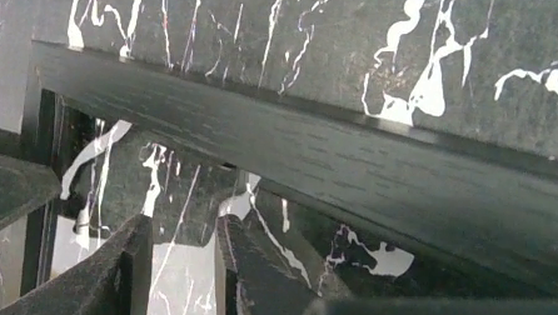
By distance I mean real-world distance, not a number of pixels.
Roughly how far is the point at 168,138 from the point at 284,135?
0.04m

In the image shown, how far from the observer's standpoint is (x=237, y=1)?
17.3 centimetres

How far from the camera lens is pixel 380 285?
13.9 centimetres

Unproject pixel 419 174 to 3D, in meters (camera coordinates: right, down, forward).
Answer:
(0.027, 0.003, 0.110)

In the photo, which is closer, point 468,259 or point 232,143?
point 468,259

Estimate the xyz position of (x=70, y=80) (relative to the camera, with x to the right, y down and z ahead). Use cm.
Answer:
(-7.9, -2.9, 19.7)

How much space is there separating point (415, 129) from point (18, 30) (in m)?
0.25

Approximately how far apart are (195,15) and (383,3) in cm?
7.3

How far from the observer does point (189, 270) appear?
0.19m

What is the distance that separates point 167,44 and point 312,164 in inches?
3.85

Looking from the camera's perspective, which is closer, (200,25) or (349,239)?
(349,239)

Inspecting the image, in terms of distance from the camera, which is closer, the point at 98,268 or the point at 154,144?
the point at 98,268

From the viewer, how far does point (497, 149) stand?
0.378 feet

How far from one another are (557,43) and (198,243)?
12.2 cm

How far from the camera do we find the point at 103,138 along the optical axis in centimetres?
22.8

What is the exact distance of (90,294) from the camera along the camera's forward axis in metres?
0.08

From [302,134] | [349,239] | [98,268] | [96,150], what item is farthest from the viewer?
[96,150]

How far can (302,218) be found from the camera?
15.6 cm

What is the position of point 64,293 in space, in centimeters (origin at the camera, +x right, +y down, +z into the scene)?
(-3.5, 2.2, 8.5)

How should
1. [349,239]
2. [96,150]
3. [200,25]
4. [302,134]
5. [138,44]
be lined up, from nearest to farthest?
[302,134], [349,239], [200,25], [138,44], [96,150]

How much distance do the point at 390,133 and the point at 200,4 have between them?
99 millimetres

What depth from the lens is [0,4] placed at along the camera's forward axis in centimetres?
30.9

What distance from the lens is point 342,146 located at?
0.390 ft
